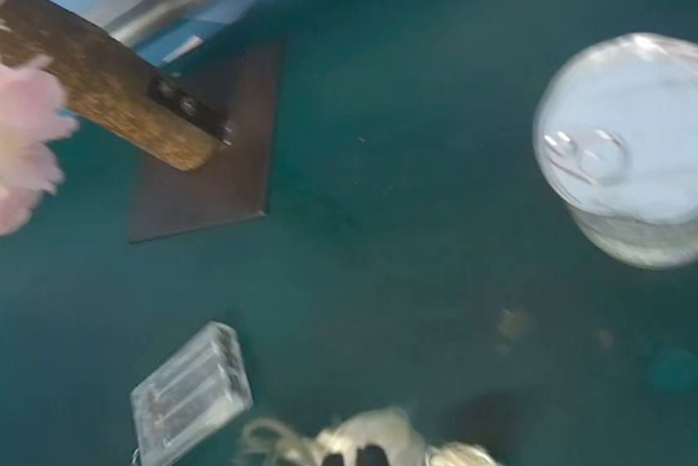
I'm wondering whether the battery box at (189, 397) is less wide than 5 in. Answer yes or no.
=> yes
